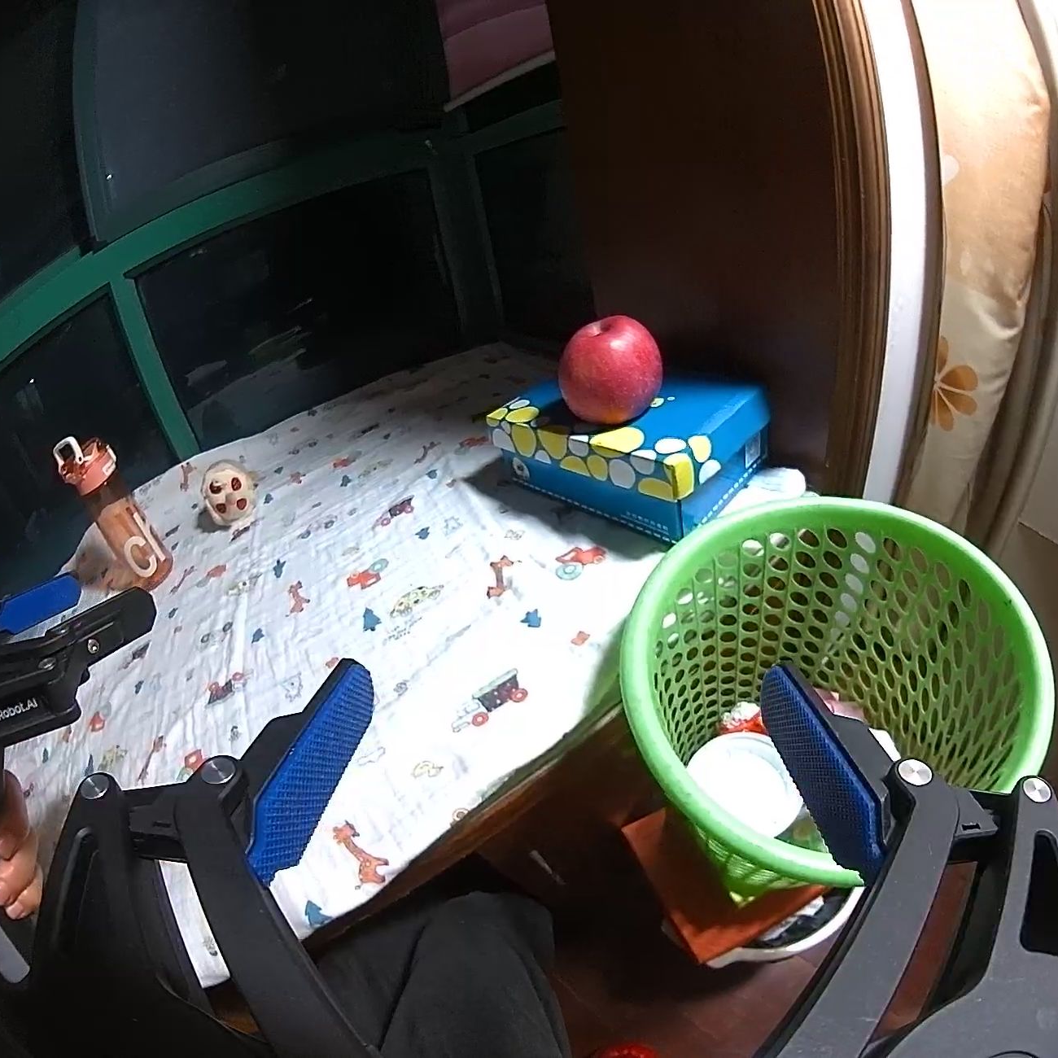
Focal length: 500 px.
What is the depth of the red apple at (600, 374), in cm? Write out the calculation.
Actual span ≈ 8.4 cm
Endpoints: (561, 390), (659, 353)
Span in the image = √((659 − 561)² + (390 − 353)²) = 105 px
Distance = focal length × actual span / span in the image = 500 × 8.4 / 105 = 40.0 cm
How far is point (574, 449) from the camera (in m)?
0.407
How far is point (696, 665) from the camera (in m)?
0.369
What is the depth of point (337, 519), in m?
0.542
